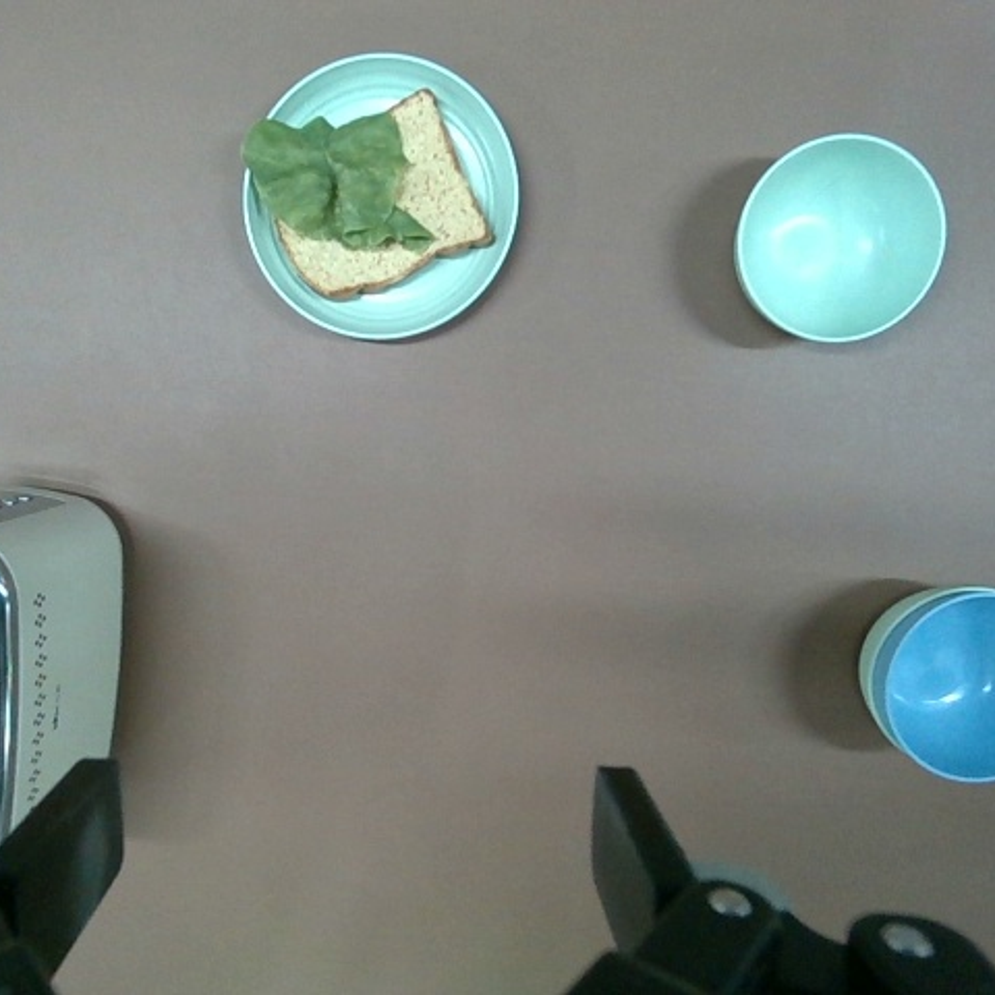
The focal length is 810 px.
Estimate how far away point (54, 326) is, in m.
0.628
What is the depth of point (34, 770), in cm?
52.0
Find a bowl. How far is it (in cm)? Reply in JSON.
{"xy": [842, 226], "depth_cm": 57.1}
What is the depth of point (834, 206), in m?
0.569
